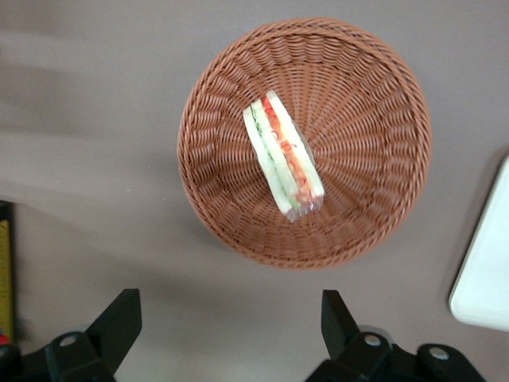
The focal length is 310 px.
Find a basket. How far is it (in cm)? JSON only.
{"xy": [374, 183], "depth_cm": 40.6}
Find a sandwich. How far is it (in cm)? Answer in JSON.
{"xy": [282, 155], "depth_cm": 31.9}
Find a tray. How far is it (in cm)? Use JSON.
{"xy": [485, 271], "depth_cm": 44.1}
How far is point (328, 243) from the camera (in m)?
0.41
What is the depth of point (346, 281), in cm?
46.1
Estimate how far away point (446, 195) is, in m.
0.42
